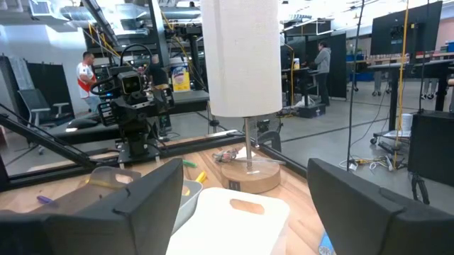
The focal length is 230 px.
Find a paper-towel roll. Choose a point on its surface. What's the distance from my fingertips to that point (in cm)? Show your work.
Where the fingertips would meet: pixel (246, 168), depth ≈ 10.9 cm
Paper-towel roll: pixel (240, 21), depth ≈ 38.6 cm
Ahead = object depth - fingertip depth = 38.6 - 10.9 = 27.7 cm
Right of the fingertips ≈ 1.6 cm
Down from the fingertips ≈ -20.1 cm
Straight-line distance = √(ahead² + right² + down²) = √(27.7² + 1.6² + (-20.1)²) = 34.3 cm
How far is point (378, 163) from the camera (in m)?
2.52
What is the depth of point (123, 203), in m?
0.06
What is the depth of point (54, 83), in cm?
470.4
